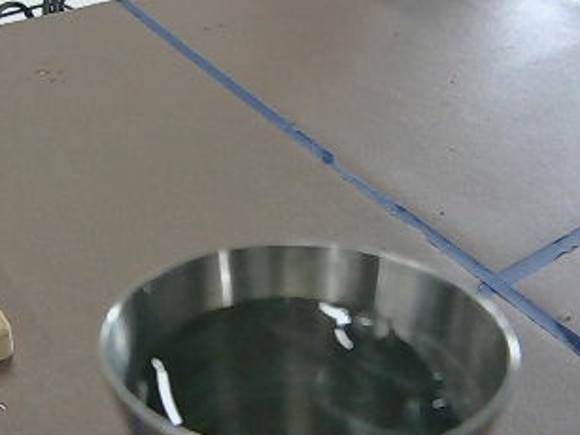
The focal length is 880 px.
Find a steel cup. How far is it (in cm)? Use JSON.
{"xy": [308, 403], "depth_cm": 14.5}
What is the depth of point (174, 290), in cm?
14.2
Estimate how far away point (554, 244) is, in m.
0.503
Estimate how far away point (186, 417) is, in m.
0.140
